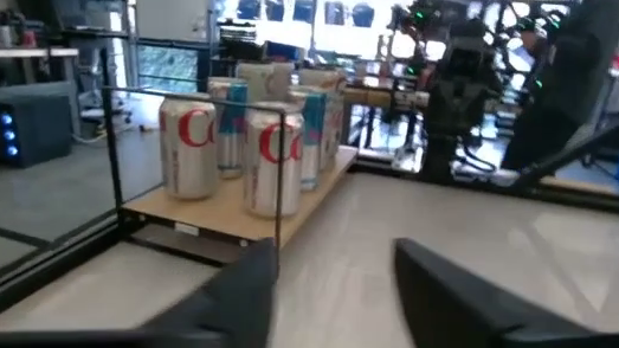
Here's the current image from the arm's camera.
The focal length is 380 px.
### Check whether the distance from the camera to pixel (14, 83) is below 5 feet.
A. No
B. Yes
A

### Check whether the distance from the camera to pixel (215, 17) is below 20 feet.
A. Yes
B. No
A

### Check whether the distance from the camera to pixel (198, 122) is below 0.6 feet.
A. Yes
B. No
B

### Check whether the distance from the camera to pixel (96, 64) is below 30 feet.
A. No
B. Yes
B

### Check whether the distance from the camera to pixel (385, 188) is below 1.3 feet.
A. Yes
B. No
B

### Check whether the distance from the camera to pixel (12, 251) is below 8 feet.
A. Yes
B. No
A

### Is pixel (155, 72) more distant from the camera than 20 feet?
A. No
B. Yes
A

